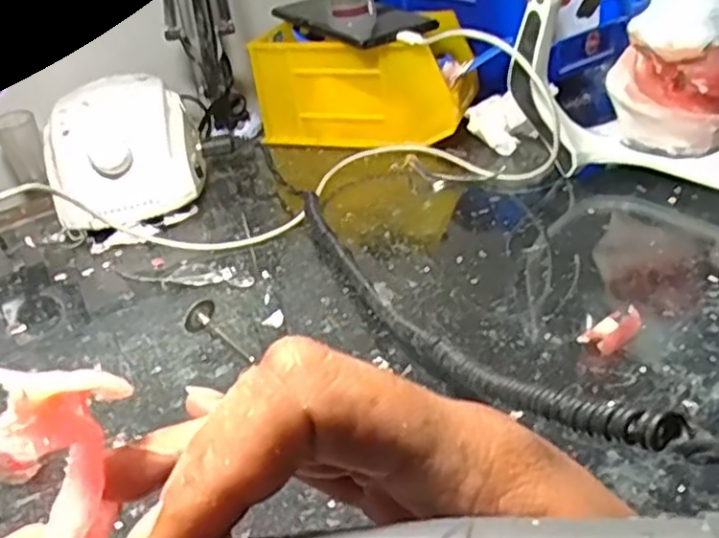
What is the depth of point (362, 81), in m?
0.573
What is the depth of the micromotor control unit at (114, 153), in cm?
53.8
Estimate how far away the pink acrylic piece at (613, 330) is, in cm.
36.0
